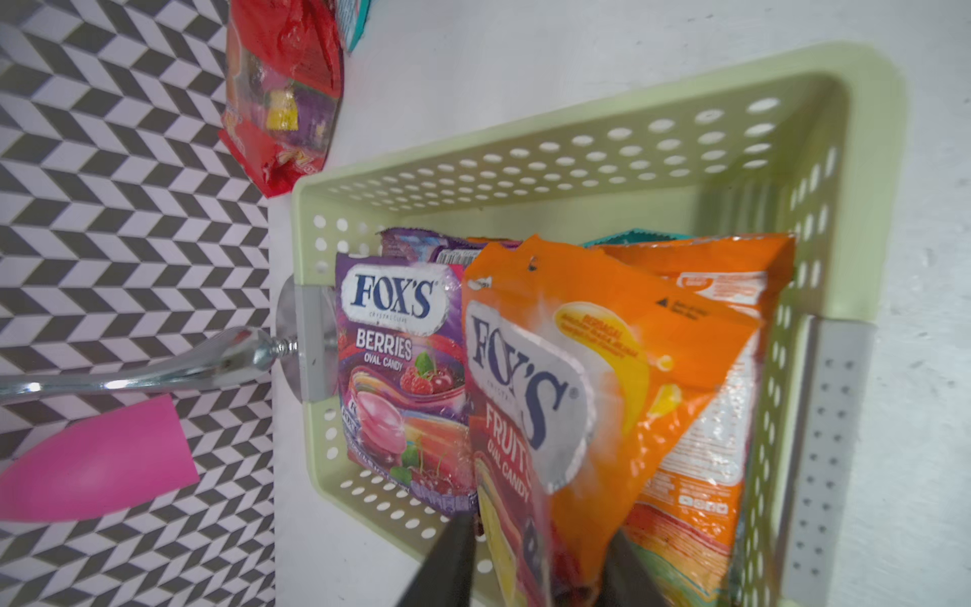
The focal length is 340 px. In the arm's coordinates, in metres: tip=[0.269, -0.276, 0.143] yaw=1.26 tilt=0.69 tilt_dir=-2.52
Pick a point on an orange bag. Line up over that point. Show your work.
Orange bag: at (629, 367)
Where the gripper would land: (635, 399)
Error right in the image ≈ 0.029 m
Error up in the image ≈ 0.043 m
Image right, in the arm's axes = (cos(yaw), sin(yaw)) = (cos(1.26), sin(1.26)) = (0.306, 0.952)
Image up, in the arm's axes = (-sin(yaw), cos(yaw)) = (-0.952, 0.306)
Move = error right × image right + error up × image up = 0.029 × (0.306, 0.952) + 0.043 × (-0.952, 0.306) = (-0.032, 0.041) m
New position = tip + move = (0.269, -0.276) + (-0.032, 0.041) = (0.237, -0.235) m
Distance to move = √((-0.032)² + 0.041²) = 0.052 m
Already lined up (within 0.02 m)? 0.052 ≥ 0.02, so no
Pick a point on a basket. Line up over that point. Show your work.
Basket: at (578, 158)
Where the gripper would land: (635, 399)
Error right in the image ≈ -0.012 m
Error up in the image ≈ 0.116 m
Image right, in the arm's axes = (cos(yaw), sin(yaw)) = (cos(1.26), sin(1.26)) = (0.306, 0.952)
Image up, in the arm's axes = (-sin(yaw), cos(yaw)) = (-0.952, 0.306)
Move = error right × image right + error up × image up = -0.012 × (0.306, 0.952) + 0.116 × (-0.952, 0.306) = (-0.114, 0.024) m
New position = tip + move = (0.269, -0.276) + (-0.114, 0.024) = (0.155, -0.252) m
Distance to move = √((-0.114)² + 0.024²) = 0.116 m
Already lined up (within 0.02 m)? 0.116 ≥ 0.02, so no
